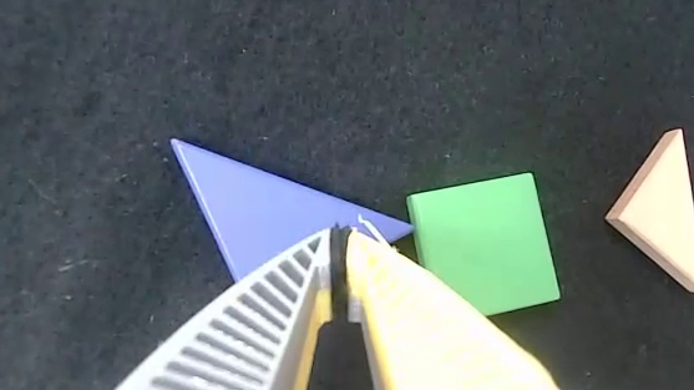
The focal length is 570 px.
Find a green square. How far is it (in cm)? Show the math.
Position in the image: (484, 243)
Edge pixels: (468, 184), (497, 314)
Apparent span = sqrt((497 - 468)^2 + (314 - 184)^2) = 133 px
Real span ≈ 3.5 cm
Depth = focal length * real span / apparent span = 570 * 3.5 / 133 = 15.0 cm
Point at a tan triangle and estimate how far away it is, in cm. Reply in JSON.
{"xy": [664, 212], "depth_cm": 16.3}
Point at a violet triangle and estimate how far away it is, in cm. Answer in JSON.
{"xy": [252, 204], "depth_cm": 14.4}
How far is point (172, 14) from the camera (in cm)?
15.3
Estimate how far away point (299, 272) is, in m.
0.12
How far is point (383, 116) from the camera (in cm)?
16.0
